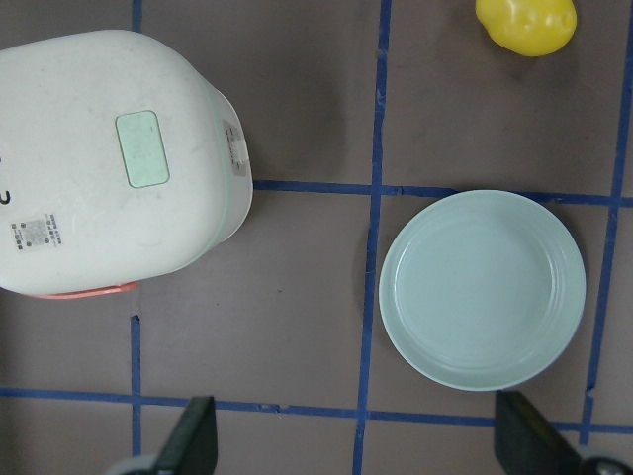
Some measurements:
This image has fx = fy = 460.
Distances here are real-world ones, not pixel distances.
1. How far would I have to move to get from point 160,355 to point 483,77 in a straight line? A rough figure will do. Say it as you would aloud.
Four hundred forty-one millimetres.
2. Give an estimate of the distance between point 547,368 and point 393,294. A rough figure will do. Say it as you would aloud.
One hundred eighty-six millimetres.
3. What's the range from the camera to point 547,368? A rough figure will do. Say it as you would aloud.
Four hundred eighty-one millimetres.
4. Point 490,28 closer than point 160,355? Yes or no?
Yes.
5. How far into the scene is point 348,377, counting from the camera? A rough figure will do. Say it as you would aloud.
Four hundred ninety millimetres.
